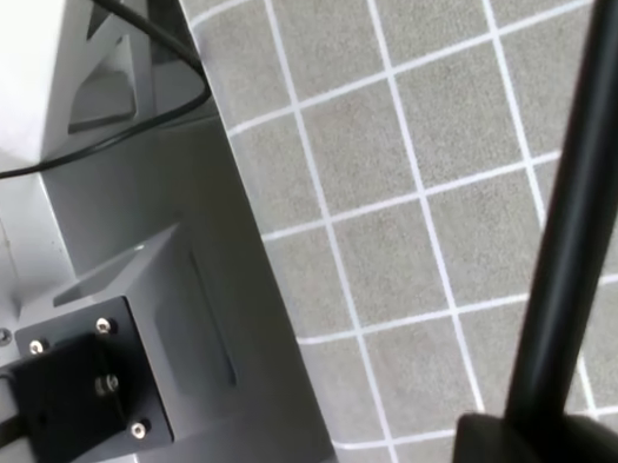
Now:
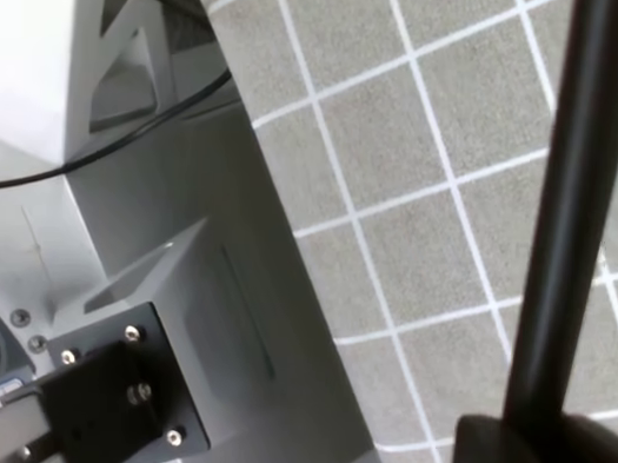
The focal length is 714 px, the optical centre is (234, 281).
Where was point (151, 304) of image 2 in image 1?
[124, 298]
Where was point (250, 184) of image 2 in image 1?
[219, 197]
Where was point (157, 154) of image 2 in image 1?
[131, 160]
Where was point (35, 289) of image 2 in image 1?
[2, 283]
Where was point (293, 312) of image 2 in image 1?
[255, 325]
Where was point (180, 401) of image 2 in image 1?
[147, 395]
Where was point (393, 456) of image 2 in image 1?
[351, 453]
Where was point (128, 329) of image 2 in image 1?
[100, 321]
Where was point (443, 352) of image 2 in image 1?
[405, 355]
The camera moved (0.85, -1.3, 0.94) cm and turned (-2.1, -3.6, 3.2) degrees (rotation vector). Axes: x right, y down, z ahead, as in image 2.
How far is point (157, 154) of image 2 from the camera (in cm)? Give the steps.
In image 1: (131, 160)
Lens distortion: small
Without the rotation = (131, 160) rotated by (2.1, 3.6, -3.2) degrees = (169, 139)
Disparity in y = 139 - 154 = -15 px
Pixels from centre = 139 - 281 = -142 px
Depth = (focal length * move down - pixels from centre * move ahead) / disparity = (714 * (-1.3) - (-142) * 0.94) / (-15) = (-928.2 - (-133.48)) / (-15) = -794.72 / (-15) = 53.0 cm
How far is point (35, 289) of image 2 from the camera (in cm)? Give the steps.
In image 1: (2, 283)
Lens distortion: small
Without the rotation = (2, 283) rotated by (2.1, 3.6, -3.2) degrees = (50, 269)
Disparity in y = 269 - 289 = -20 px
Pixels from centre = 269 - 281 = -12 px
Depth = (focal length * move down - pixels from centre * move ahead) / disparity = (714 * (-1.3) - (-12) * 0.94) / (-20) = (-928.2 - (-11.28)) / (-20) = -916.92 / (-20) = 45.8 cm
